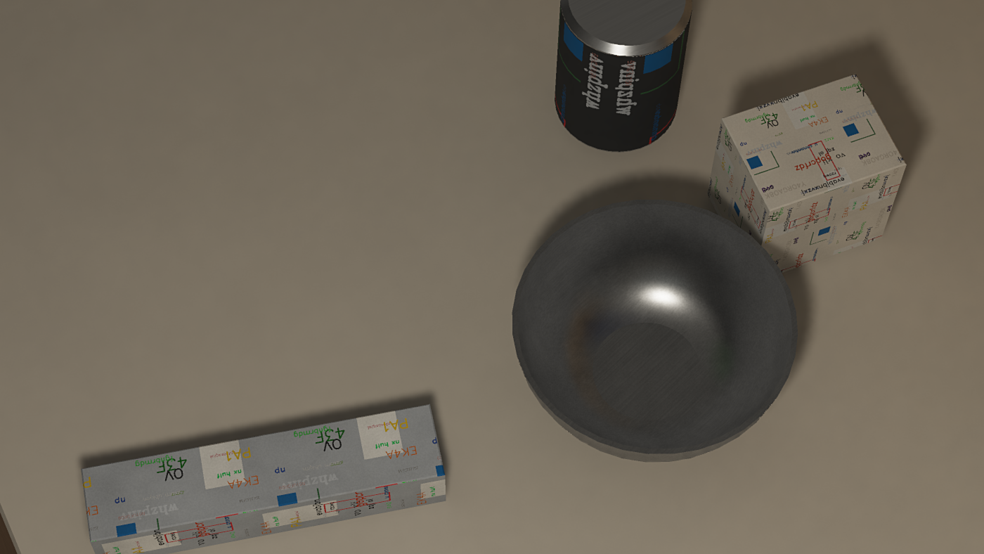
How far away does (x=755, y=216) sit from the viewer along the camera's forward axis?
118.7cm

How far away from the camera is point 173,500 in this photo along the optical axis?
44.45 inches

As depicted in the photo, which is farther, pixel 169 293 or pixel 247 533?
pixel 169 293

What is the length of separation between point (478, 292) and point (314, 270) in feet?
0.32

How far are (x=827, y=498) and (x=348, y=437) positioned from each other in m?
0.27

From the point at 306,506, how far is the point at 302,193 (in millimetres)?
213

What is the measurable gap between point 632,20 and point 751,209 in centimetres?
12.4

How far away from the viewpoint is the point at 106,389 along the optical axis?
1.20 meters

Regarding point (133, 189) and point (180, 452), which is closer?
point (180, 452)

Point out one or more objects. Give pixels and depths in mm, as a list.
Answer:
- box [265, 484]: 1134 mm

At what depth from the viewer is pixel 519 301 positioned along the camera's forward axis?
45.56 inches

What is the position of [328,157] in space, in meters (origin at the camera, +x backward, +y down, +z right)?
(-1.274, -0.071, -0.097)

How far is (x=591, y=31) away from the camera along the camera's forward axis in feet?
3.89

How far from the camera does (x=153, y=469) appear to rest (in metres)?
1.14

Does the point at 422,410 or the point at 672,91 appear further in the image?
the point at 672,91

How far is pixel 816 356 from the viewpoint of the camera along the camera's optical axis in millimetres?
1213

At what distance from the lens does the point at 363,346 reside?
1.22 m

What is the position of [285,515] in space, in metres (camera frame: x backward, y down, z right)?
(-1.141, 0.127, -0.110)
